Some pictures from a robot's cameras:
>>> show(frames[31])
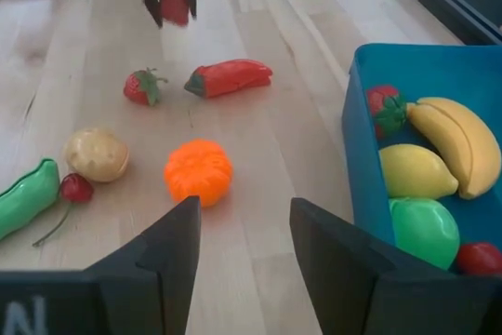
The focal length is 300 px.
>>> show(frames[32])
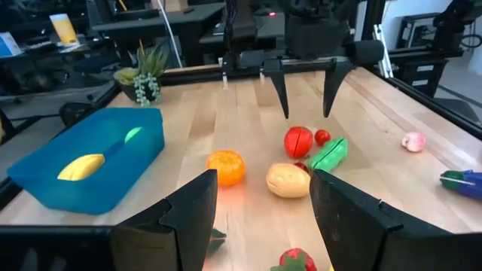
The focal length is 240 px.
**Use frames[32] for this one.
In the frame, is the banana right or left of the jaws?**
left

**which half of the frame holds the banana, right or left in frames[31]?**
right

